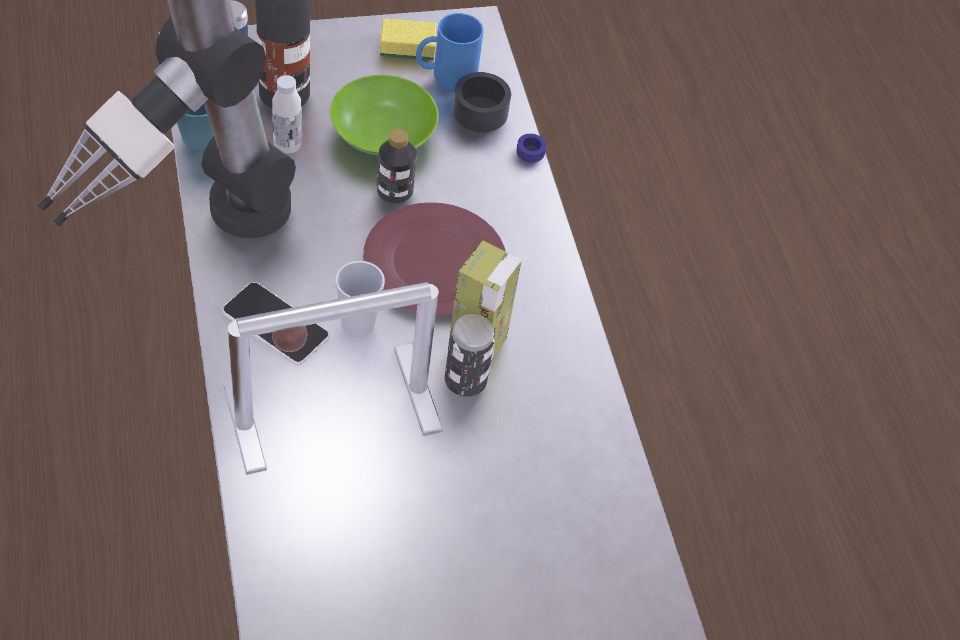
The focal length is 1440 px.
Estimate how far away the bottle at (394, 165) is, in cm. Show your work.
Actual size ≈ 5.9 cm
Edges: (378, 165), (415, 167)
Size in the image = √((415 − 378)² + (167 − 165)²) = 37 px
Depth = focal length × actual size / size in the image = 1440 × 5.9 / 37 = 229.6 cm
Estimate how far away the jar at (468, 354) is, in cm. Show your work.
Actual size ≈ 6.1 cm
Edges: (448, 352), (490, 357)
Size in the image = √((490 − 448)² + (357 − 352)²) = 42 px
Depth = focal length × actual size / size in the image = 1440 × 6.1 / 42 = 209.1 cm
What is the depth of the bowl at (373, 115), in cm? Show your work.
Actual size ≈ 17.9 cm
Edges: (332, 123), (435, 104)
Size in the image = √((435 − 332)² + (123 − 104)²) = 105 px
Depth = focal length × actual size / size in the image = 1440 × 17.9 / 105 = 245.5 cm
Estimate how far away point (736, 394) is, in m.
3.309
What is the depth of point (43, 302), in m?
3.276
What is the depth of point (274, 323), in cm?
189.6
